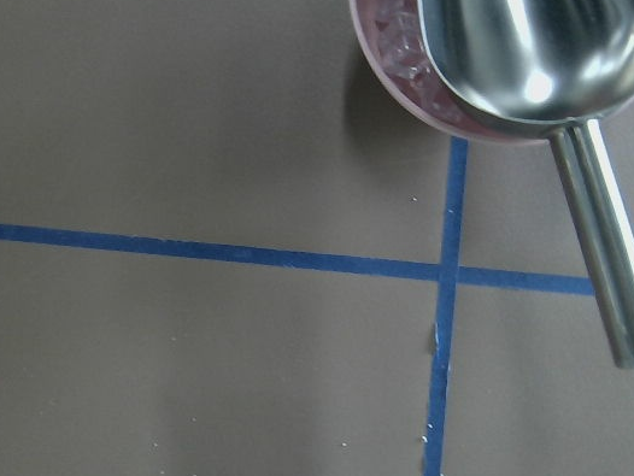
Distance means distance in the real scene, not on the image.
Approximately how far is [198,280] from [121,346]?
0.205 feet

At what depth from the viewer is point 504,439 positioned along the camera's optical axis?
1.068 feet

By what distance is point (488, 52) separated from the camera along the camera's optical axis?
0.241 m

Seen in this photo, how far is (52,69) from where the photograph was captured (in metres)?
0.337

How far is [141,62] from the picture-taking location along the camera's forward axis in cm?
33.4

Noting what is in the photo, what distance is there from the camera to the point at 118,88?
33.5 cm

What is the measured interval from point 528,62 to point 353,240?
0.136m

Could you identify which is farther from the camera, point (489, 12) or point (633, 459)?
point (633, 459)

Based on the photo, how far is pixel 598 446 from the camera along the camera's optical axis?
323 millimetres

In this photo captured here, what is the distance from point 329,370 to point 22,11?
0.958ft

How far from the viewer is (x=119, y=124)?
335 millimetres

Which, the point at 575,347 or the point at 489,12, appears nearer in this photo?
the point at 489,12

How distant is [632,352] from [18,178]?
337 millimetres

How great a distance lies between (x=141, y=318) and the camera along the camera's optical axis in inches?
13.21

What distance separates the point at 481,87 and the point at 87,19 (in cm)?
24.4

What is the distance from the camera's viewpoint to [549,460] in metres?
0.325

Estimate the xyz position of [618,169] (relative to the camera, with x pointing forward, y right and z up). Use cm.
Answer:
(32.2, 17.1, 3.9)

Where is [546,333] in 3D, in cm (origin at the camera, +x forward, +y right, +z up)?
(32.4, 13.0, -5.4)

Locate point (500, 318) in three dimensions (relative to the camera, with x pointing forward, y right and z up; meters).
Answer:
(0.325, 0.105, -0.046)

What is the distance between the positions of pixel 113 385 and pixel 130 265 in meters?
0.073

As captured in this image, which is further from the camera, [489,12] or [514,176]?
[514,176]
